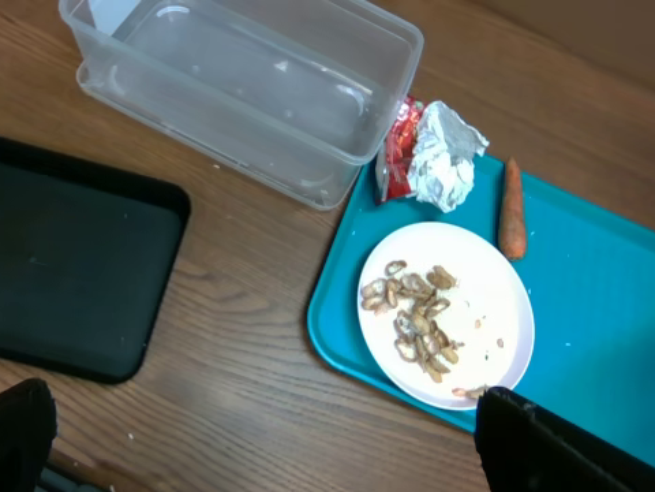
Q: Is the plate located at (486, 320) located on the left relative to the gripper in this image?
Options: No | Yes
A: No
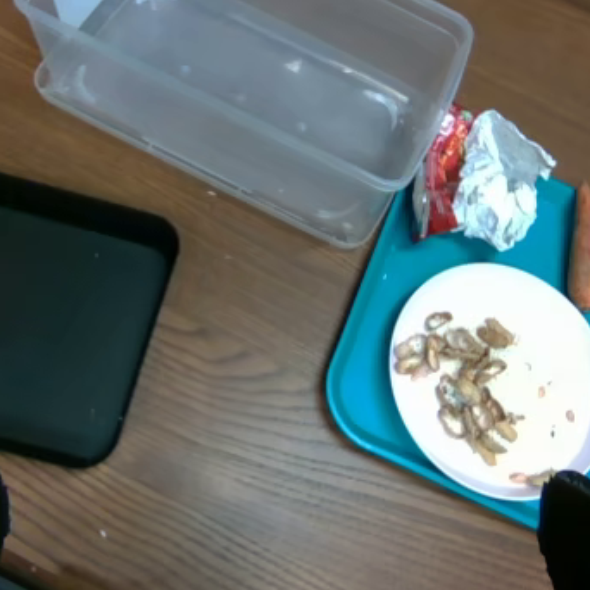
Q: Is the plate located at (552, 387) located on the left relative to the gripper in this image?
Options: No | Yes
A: No
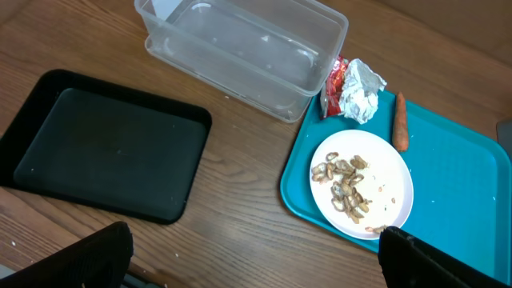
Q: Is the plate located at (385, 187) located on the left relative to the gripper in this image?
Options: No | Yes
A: No
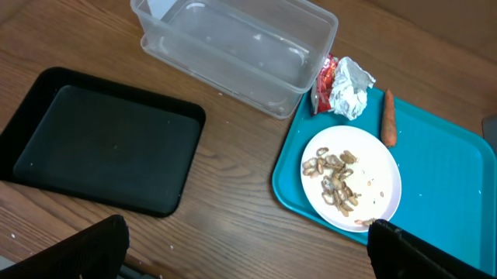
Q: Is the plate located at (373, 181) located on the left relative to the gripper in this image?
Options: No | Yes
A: No
